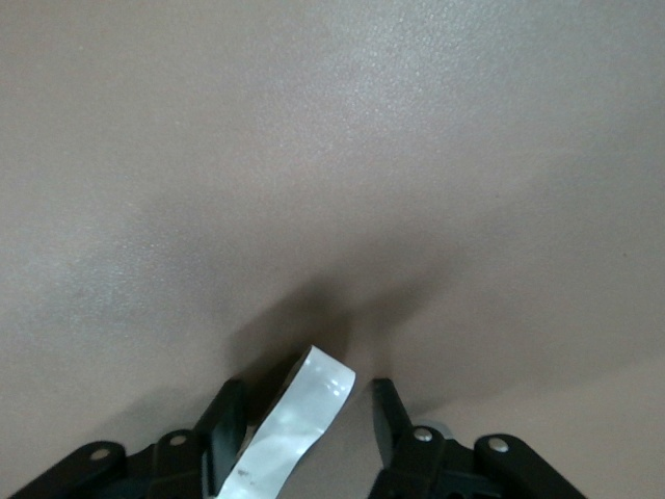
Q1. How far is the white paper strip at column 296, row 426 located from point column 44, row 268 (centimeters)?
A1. 10.5cm

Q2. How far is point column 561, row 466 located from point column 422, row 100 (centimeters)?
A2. 14.9cm

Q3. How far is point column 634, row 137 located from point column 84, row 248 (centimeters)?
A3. 19.0cm

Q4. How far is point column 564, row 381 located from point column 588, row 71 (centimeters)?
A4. 10.8cm

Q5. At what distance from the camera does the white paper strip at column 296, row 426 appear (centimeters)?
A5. 13.2cm

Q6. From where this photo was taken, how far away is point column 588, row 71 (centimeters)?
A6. 12.6cm

